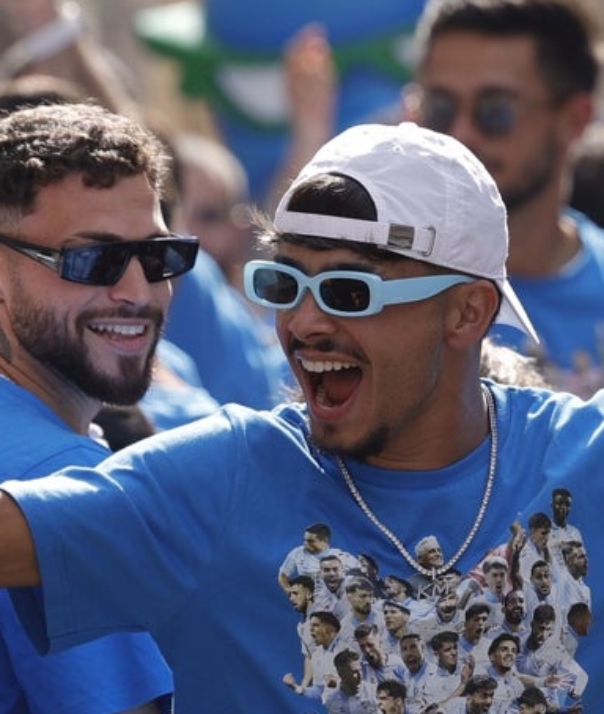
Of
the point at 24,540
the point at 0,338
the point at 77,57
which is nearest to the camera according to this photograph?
the point at 24,540

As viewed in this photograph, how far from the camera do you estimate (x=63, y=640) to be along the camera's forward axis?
21.3 feet

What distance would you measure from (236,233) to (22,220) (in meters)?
7.40

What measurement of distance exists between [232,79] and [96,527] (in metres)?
12.1

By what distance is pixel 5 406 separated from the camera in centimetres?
780

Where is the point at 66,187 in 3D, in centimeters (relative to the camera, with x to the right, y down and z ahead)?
(-35, -25, 804)

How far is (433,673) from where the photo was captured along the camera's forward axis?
673 cm

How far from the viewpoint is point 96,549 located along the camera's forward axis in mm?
6448

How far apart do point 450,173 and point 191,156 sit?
7.85 m

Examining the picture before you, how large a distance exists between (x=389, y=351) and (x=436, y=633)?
424mm

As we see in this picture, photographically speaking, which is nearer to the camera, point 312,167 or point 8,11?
point 312,167

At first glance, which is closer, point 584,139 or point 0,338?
point 0,338

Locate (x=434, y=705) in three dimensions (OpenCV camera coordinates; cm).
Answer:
(16, 43, 672)

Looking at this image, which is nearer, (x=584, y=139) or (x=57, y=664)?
(x=57, y=664)

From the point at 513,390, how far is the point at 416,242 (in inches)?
18.1

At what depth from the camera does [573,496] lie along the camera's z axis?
22.6 feet

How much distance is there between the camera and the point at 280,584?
6.67 metres

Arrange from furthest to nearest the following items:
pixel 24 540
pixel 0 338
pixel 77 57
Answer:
pixel 77 57 > pixel 0 338 > pixel 24 540

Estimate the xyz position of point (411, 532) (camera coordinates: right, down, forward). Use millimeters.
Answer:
(138, 221, 6829)

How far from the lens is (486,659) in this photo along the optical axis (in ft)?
22.2

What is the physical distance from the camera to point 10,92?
10555mm

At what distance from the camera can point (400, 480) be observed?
6922 mm

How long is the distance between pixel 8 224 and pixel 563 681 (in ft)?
5.17
